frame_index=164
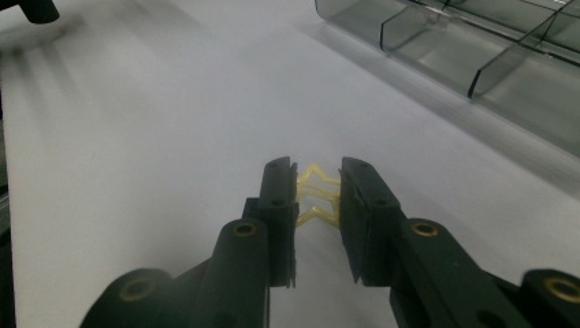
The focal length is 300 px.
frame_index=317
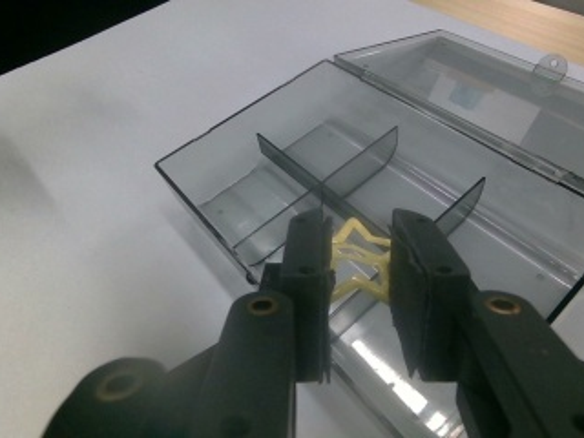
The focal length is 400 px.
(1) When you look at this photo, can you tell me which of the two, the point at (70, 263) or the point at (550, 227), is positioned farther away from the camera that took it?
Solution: That's the point at (70, 263).
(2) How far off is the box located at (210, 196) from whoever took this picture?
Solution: Roughly 24.8 cm from the viewpoint.
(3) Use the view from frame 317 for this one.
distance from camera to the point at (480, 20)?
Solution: I'd say 34.4 cm.
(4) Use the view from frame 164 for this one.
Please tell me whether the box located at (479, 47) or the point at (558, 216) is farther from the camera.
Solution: Farther: the box located at (479, 47)
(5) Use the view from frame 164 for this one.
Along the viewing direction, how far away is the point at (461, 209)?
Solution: I'd say 12.5 cm.
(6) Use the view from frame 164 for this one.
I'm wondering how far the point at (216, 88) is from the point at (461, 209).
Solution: Close to 15.6 cm.
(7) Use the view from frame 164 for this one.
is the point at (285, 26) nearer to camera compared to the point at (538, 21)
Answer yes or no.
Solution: no
